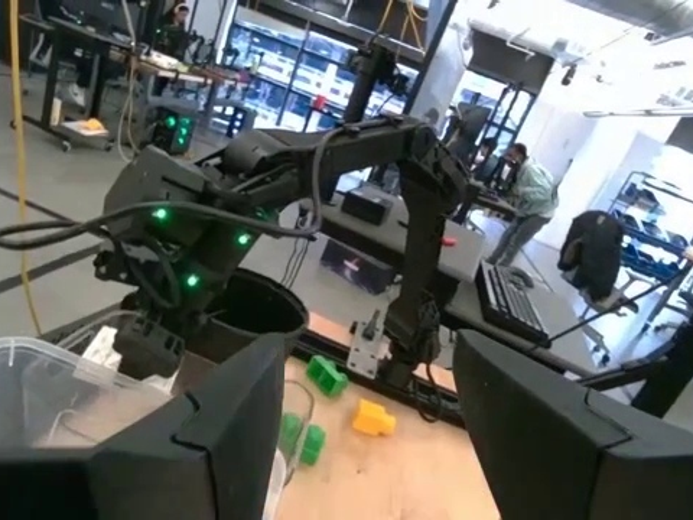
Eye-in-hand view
the spot at 510,379 range from camera: 0.08 meters
the spot at 534,57 depth estimate: 4.80 meters
range the spot at 38,146 to the spot at 659,227: 5.55 meters
closer to viewer the spot at 342,263 vs the spot at 659,227: The spot at 342,263
farther of the spot at 674,162 and the spot at 443,23: The spot at 674,162
depth at the spot at 38,146: 3.61 meters
